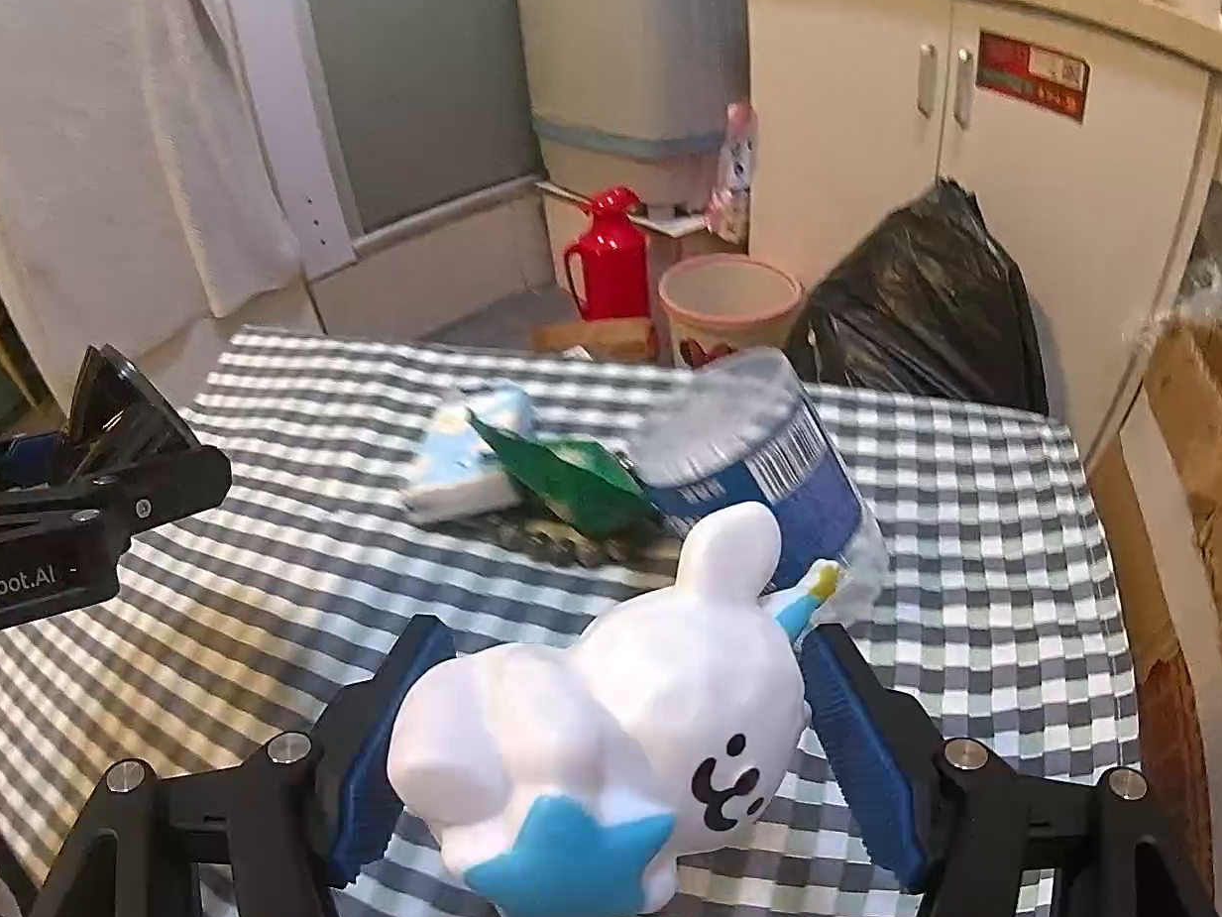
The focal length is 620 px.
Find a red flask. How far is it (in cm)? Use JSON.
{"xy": [610, 291], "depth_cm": 105.0}
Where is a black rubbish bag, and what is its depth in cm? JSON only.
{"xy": [929, 309], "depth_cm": 66.2}
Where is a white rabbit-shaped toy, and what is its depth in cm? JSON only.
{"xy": [560, 774], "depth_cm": 6.7}
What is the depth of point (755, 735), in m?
0.076
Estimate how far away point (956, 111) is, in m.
0.585
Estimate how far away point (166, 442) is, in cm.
14.1
